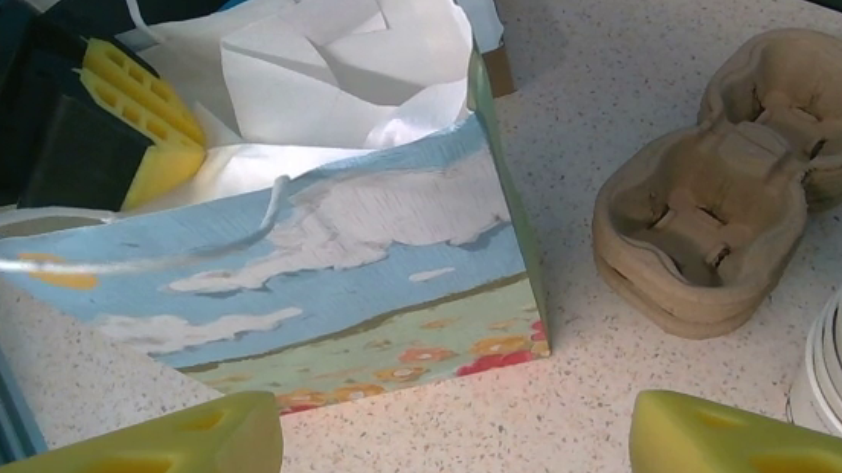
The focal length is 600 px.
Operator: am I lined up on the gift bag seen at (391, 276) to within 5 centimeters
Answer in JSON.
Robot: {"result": false}
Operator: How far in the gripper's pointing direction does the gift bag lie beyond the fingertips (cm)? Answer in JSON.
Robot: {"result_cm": 16.4}
